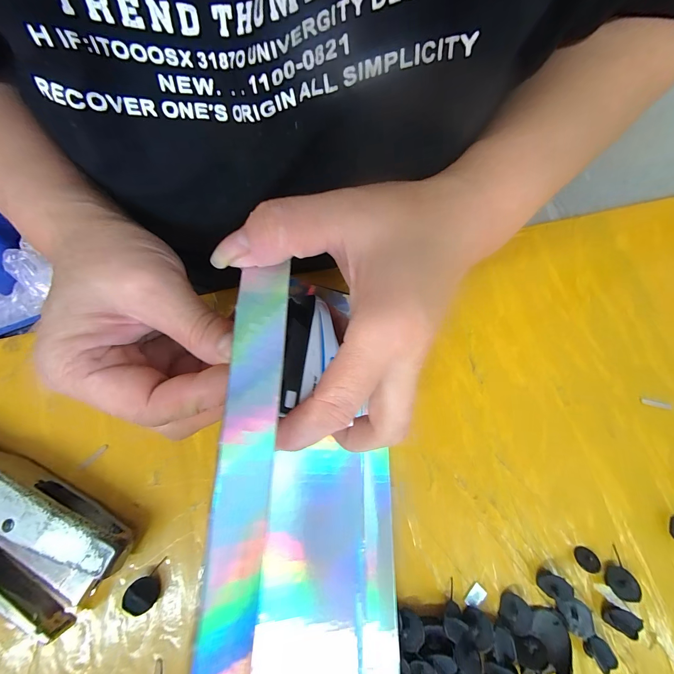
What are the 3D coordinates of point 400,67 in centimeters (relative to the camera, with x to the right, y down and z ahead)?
(2.9, -12.2, 13.9)

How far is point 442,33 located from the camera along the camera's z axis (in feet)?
0.414

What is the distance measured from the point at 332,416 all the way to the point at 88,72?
0.181m

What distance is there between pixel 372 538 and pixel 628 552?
0.545ft

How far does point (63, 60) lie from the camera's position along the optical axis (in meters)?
0.128

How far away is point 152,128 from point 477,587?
31.6cm

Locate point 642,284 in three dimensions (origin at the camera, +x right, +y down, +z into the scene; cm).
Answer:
(24.8, -4.2, 25.0)

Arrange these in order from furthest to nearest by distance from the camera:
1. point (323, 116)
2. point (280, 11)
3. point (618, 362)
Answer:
1. point (618, 362)
2. point (323, 116)
3. point (280, 11)

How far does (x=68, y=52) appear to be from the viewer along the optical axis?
12.7cm

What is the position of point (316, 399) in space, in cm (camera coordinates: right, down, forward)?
(-0.8, 2.5, 12.3)

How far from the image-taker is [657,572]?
19.3cm

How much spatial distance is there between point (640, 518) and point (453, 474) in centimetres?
12.4

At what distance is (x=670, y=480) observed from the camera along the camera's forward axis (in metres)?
0.209

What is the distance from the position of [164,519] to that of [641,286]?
390mm

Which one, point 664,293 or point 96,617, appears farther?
point 664,293

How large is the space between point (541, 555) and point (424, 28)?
28.6cm

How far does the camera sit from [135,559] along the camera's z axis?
18.3 centimetres

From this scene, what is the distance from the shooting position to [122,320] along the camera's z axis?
0.132m

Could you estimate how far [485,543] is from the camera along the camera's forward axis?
7.63 inches

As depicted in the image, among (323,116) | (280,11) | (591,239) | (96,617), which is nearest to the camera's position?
(280,11)

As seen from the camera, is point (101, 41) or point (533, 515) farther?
point (533, 515)

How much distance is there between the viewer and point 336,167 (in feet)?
0.552

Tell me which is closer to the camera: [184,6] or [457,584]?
[184,6]
